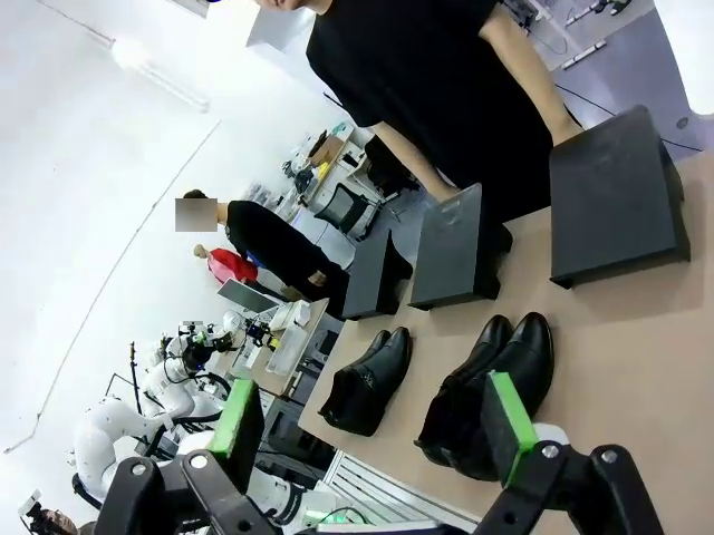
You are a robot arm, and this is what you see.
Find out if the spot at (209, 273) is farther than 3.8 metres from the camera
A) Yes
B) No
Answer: A
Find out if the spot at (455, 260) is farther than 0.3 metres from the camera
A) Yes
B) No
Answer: A
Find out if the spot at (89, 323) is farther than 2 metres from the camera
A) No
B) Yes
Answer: B
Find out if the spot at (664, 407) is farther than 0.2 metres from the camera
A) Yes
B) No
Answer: A
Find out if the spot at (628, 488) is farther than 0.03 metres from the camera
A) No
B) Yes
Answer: B
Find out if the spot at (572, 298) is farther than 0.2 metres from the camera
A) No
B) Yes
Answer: B
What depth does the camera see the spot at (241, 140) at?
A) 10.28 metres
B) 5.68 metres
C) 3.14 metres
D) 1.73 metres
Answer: B
